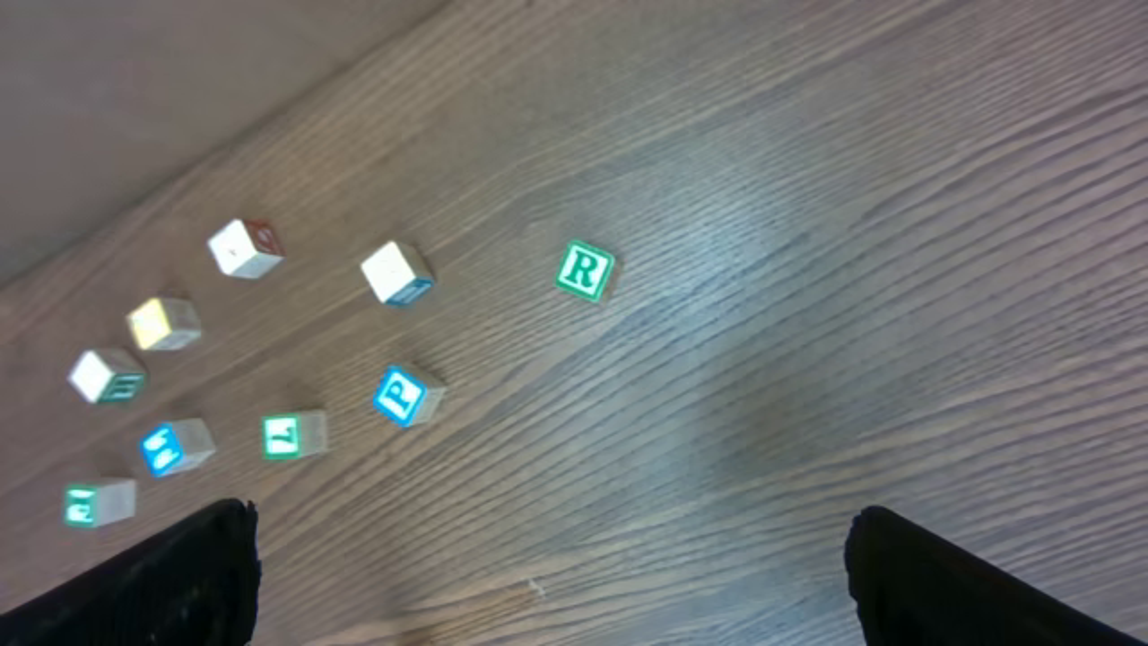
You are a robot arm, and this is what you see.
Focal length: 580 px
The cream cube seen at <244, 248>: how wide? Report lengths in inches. 1.7 inches
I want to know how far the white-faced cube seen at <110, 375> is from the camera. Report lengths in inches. 17.0 inches
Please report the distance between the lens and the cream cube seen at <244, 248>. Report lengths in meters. 0.404 meters
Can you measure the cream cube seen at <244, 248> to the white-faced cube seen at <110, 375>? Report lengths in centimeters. 15.3 centimeters
